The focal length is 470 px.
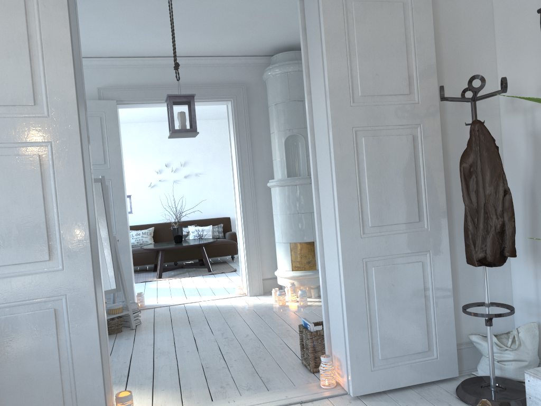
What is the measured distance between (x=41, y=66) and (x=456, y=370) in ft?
8.92

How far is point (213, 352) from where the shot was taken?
359 cm

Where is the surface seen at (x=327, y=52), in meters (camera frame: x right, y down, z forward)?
(0.31, -0.85, 2.51)

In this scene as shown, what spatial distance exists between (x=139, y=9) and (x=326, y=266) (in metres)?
2.74

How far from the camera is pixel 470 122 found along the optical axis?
2.82 m

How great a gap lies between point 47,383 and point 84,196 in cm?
88

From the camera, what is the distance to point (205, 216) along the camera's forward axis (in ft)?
30.9

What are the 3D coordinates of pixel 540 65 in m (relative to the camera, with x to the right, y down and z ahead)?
(1.47, -0.79, 2.55)

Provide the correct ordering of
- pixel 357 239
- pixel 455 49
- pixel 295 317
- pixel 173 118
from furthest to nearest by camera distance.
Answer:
pixel 295 317 > pixel 173 118 > pixel 455 49 > pixel 357 239

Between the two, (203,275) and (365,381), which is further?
(203,275)

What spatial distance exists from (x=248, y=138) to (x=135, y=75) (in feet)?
4.73

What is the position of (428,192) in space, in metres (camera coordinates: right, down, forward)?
(0.89, -0.11, 2.66)

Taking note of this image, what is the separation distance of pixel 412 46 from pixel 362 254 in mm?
1199

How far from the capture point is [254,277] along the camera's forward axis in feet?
18.2

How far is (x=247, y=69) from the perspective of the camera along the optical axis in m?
5.57

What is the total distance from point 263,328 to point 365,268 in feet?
5.95

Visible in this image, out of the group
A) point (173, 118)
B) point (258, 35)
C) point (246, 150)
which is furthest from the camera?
point (246, 150)

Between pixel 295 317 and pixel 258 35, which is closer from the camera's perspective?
pixel 295 317

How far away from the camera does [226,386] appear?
9.55 feet

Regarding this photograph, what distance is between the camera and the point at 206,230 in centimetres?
887

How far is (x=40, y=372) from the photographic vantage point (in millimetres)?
2159

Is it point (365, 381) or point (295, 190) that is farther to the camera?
point (295, 190)

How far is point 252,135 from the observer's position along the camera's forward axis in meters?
5.59
